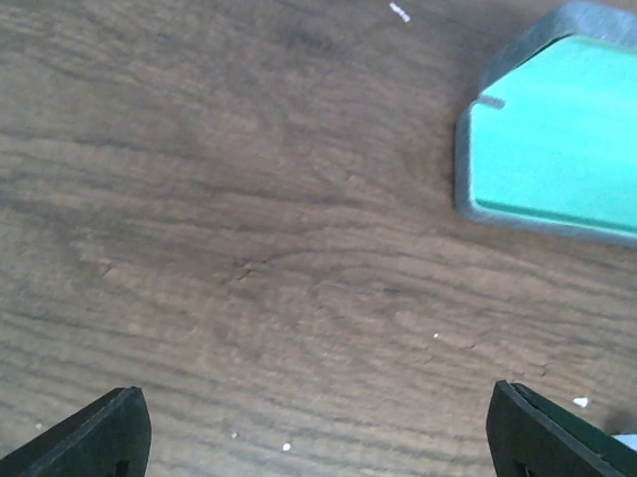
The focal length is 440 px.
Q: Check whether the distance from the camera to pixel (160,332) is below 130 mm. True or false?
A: false
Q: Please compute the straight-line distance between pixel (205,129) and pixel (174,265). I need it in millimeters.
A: 70 mm
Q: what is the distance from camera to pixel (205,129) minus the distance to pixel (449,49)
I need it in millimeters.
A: -47 mm
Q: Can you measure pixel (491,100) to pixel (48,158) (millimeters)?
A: 226 mm
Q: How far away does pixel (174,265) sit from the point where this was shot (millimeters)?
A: 205 mm
